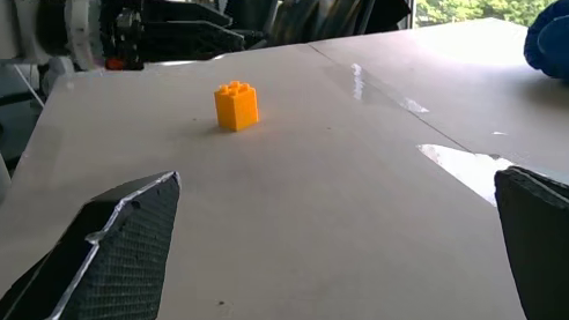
I'm curious how wide the yellow cube is.
about 42 mm
